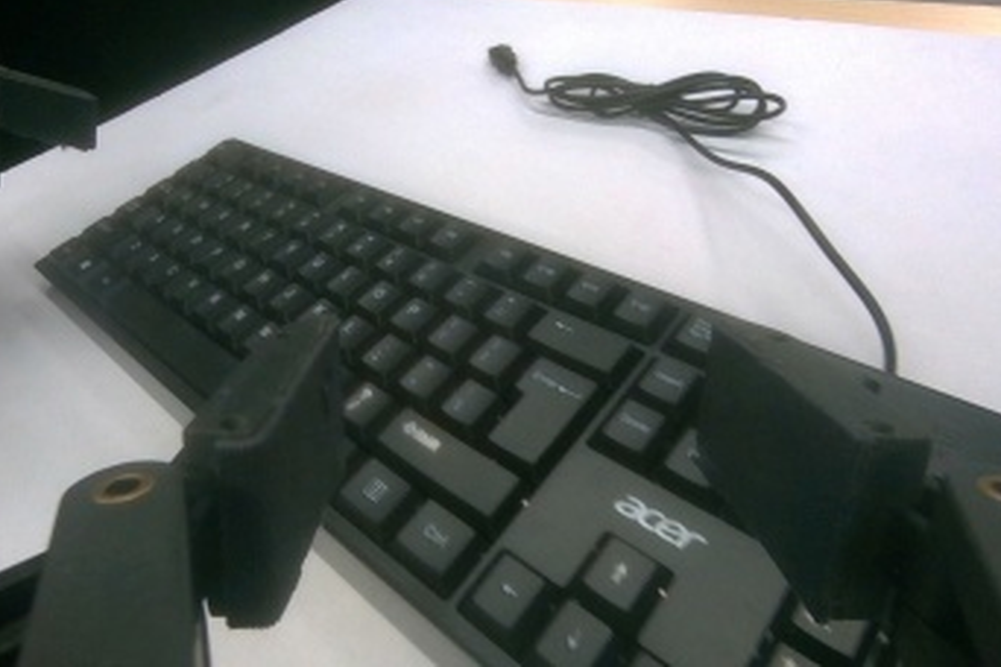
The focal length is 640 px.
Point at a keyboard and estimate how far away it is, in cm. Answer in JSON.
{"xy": [528, 507], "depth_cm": 17.0}
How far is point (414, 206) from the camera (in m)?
0.280
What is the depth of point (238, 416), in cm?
7.1
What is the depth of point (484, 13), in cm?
50.2
